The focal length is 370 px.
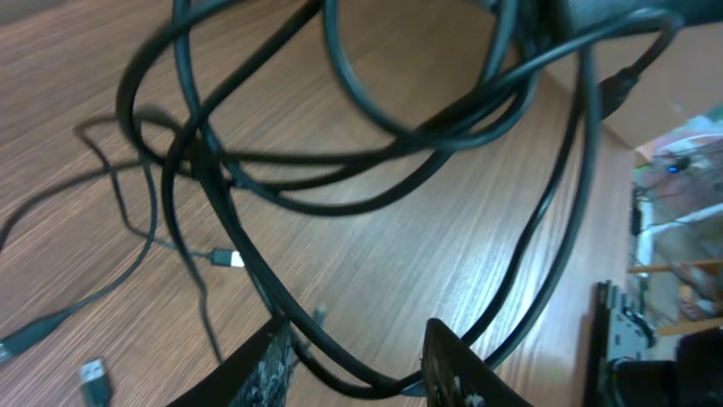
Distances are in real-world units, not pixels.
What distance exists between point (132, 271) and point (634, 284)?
2.151 meters

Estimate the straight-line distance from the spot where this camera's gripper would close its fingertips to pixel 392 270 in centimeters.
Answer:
31.5

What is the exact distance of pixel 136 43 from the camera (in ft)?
1.259

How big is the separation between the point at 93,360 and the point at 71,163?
16.6 centimetres

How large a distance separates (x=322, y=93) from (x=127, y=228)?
0.889ft

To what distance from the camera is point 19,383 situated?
0.247 metres

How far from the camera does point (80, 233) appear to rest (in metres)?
0.296

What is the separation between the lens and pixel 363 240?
0.405 meters

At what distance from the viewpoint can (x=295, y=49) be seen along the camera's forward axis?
0.477m

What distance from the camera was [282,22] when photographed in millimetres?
488

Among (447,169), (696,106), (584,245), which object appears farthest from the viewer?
(696,106)

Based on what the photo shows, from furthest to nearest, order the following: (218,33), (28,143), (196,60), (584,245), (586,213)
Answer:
1. (586,213)
2. (584,245)
3. (218,33)
4. (196,60)
5. (28,143)

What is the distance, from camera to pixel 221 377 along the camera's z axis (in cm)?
6.2

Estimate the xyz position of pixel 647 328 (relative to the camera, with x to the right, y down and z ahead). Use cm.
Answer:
(40.0, 17.3, 50.7)

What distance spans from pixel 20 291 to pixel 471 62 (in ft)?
2.168

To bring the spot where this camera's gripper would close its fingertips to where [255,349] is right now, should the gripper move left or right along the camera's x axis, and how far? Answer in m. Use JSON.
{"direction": "left", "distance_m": 0.020}

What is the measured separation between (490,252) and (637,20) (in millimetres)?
420

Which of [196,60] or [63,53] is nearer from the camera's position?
[63,53]

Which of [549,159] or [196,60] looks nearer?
[196,60]

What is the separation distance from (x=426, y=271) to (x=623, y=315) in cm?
30.3

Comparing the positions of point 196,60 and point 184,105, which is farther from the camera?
point 196,60

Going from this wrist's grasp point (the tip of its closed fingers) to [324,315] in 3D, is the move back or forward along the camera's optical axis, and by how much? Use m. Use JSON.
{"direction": "forward", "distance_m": 0.259}

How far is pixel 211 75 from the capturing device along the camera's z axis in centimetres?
40.8

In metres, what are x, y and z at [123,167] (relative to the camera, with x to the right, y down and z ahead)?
(-0.216, -0.033, 0.330)

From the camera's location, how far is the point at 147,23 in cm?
39.9

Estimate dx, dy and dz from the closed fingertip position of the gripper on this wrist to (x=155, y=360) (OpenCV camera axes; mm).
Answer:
(-160, 88, 188)

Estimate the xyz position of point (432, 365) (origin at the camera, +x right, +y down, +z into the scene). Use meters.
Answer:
(0.016, 0.037, 0.084)
